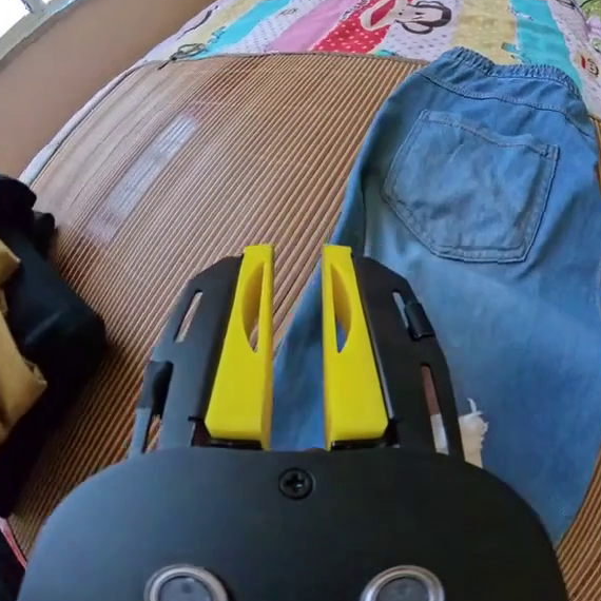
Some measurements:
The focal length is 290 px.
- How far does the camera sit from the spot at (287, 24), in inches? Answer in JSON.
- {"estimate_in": 16.6}
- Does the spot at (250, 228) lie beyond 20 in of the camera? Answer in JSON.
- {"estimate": false}
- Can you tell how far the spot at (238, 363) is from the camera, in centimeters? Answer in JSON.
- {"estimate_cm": 7.5}
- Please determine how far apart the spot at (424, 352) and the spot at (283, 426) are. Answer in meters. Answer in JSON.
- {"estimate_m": 0.129}
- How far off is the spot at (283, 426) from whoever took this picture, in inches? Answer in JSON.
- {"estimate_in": 7.1}
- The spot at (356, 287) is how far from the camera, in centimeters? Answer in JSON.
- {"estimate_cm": 9.7}
